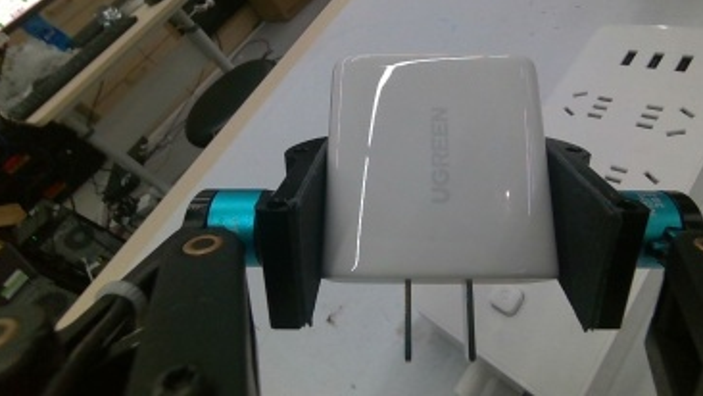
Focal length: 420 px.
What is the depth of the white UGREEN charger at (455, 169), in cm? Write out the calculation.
Real size ~ 4.8 cm
Edges: (327, 169), (546, 169)
Size in the image = 546 - 327 = 219 px
Distance = focal length * real size / size in the image = 420 * 4.8 / 219 = 9.2 cm
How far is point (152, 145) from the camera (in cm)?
218.0
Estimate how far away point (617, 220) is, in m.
0.07
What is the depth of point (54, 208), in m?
1.42
